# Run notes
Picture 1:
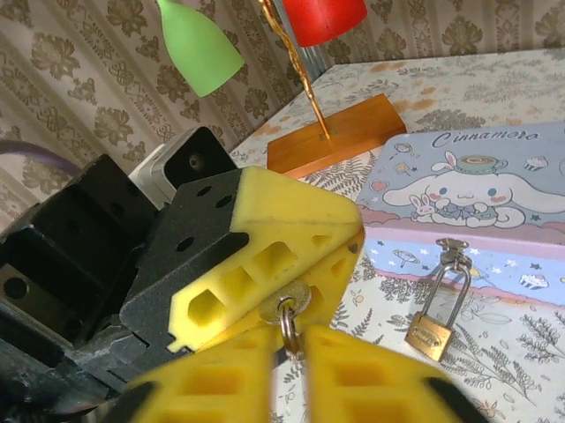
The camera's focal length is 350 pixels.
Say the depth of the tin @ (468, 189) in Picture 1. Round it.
The camera is 0.27m from the tin @ (468, 189) in Picture 1.

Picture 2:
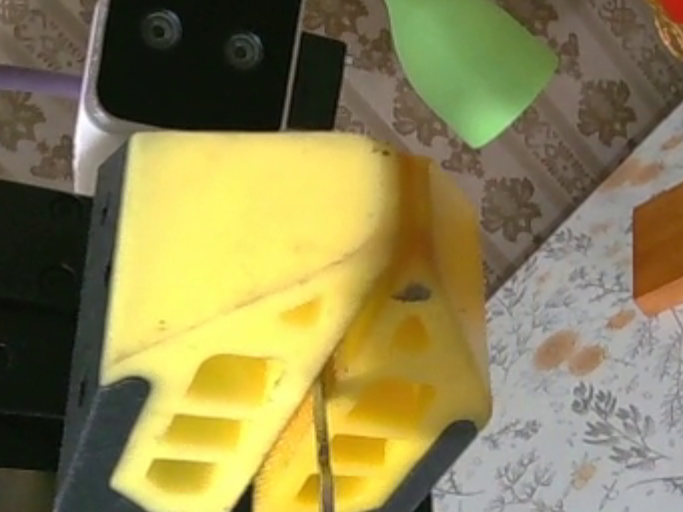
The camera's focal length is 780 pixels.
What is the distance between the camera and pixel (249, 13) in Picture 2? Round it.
0.17m, roughly.

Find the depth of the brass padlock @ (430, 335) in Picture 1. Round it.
The depth is 0.26m.

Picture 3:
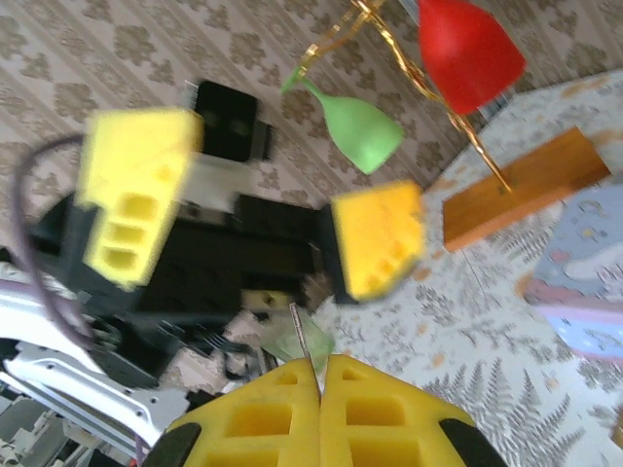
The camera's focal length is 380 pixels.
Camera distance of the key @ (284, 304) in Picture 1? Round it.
Somewhere near 0.10m.

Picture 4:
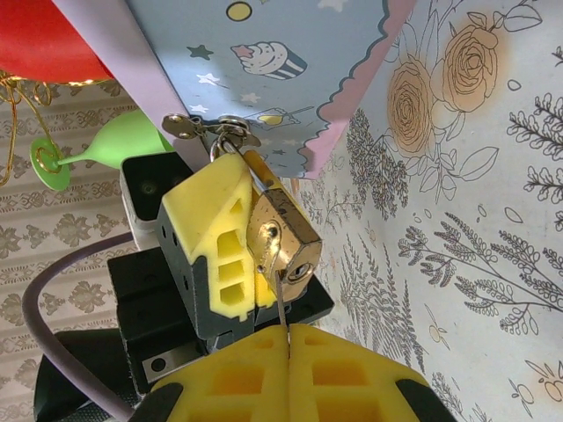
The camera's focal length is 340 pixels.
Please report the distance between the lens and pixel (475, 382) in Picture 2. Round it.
Pixel (475, 382) in Picture 2 sits about 0.10m away.

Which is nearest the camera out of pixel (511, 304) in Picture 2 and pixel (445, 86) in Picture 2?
It looks like pixel (445, 86) in Picture 2 is nearer.

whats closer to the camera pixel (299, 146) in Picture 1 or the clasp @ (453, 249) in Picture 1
The clasp @ (453, 249) in Picture 1 is closer.

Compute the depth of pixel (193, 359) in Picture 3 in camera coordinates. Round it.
The camera is 0.77m from pixel (193, 359) in Picture 3.

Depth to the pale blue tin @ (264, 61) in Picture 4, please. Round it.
About 0.10m from the camera.

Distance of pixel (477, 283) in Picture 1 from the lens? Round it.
About 0.27m.

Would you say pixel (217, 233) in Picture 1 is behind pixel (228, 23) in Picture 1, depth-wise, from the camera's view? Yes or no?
No

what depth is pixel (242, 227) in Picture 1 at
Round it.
I'd say 0.09m.

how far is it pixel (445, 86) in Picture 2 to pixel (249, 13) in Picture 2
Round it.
About 0.37m.

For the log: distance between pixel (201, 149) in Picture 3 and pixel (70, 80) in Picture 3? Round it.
Estimated: 0.61m.

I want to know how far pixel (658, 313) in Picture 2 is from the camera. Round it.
About 0.54m from the camera.

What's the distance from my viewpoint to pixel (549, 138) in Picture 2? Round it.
Approximately 0.82m.

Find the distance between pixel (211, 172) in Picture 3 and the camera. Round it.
The camera is 0.21m from pixel (211, 172) in Picture 3.

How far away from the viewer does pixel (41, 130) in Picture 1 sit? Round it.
Maybe 0.57m.

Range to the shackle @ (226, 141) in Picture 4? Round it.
Its depth is about 0.14m.

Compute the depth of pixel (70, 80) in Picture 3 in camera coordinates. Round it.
It's 0.65m away.

